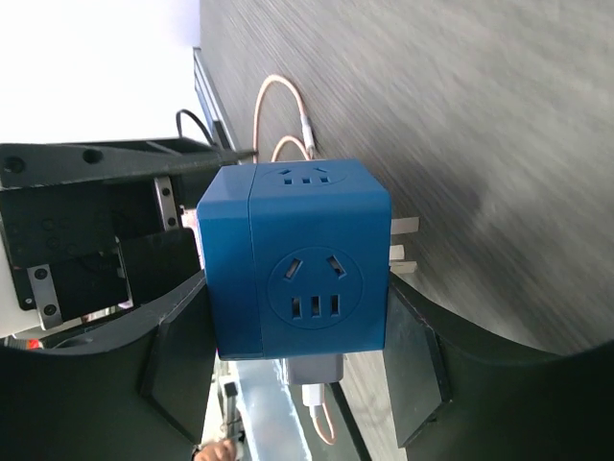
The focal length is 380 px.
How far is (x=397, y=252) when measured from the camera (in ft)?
0.551

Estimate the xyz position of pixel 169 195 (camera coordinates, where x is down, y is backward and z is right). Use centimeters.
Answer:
(-2.3, -24.8, -9.2)

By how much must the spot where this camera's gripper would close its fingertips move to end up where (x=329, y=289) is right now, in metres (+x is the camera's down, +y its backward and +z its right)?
(0.001, 0.030, 0.009)

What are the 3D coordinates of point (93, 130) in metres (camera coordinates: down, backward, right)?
(-0.183, -0.681, -0.393)

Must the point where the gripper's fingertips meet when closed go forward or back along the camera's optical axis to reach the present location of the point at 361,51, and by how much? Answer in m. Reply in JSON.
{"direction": "forward", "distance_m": 0.029}

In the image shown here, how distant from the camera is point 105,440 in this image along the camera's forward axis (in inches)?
2.59

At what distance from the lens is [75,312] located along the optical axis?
21.1 cm

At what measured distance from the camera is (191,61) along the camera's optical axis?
2.153ft

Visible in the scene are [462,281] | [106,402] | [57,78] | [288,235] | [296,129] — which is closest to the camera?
[106,402]

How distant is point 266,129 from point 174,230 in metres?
0.136

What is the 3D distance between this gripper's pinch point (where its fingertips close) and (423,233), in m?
0.054

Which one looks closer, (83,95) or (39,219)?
(39,219)

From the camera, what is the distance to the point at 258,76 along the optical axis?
1.093 ft

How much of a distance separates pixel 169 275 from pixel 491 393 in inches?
8.57

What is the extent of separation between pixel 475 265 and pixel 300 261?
0.063 m

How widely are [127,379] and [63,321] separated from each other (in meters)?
0.172

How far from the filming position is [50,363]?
0.048 meters

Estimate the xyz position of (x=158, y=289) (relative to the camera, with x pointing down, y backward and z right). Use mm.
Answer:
(38, -236, -94)

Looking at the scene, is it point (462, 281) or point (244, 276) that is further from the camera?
point (462, 281)

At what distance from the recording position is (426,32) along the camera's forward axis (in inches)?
5.37

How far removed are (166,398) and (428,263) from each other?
0.111 m

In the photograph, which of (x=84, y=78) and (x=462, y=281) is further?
(x=84, y=78)

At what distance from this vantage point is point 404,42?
0.149 metres

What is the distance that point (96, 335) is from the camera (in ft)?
0.259

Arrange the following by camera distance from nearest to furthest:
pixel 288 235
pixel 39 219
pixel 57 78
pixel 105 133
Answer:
pixel 288 235 < pixel 39 219 < pixel 57 78 < pixel 105 133

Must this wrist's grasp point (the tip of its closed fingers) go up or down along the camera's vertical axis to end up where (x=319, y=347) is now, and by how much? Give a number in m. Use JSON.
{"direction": "down", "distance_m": 0.021}

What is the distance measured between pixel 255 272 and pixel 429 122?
0.086 meters
